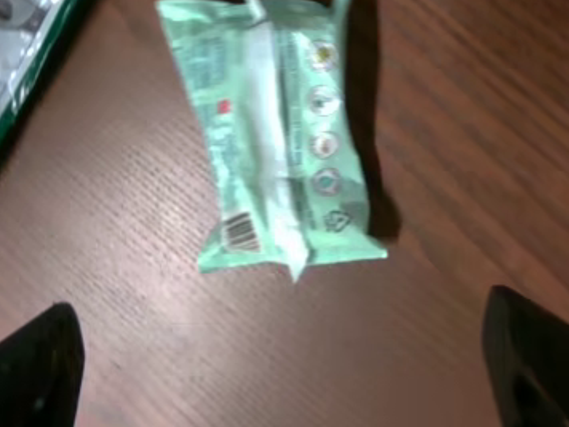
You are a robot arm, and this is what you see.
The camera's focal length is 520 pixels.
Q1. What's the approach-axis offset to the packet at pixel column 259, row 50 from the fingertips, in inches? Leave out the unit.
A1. 5.2

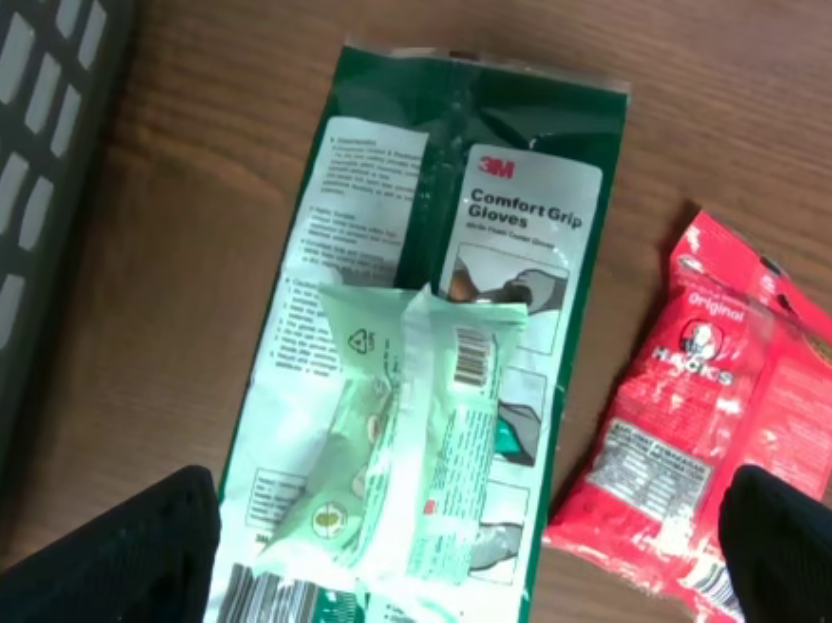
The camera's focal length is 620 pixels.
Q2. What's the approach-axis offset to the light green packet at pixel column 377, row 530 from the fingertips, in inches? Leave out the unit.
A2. 3.3

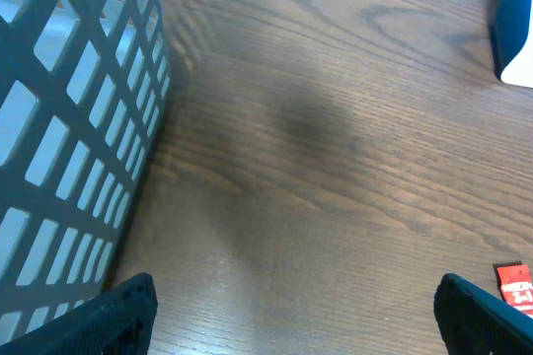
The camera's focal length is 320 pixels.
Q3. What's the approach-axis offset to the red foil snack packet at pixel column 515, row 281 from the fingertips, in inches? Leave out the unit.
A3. 6.3

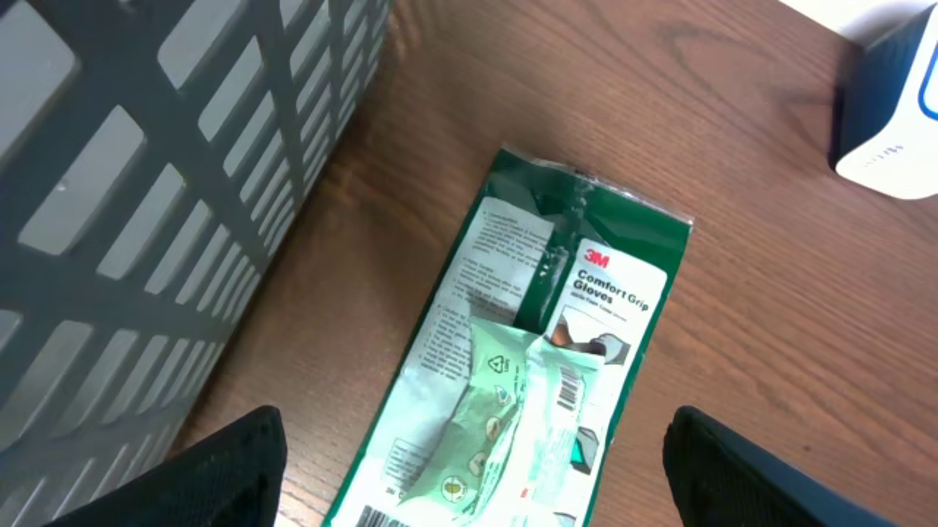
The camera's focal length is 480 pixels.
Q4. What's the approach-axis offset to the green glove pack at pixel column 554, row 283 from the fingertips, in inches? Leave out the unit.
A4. 7.4

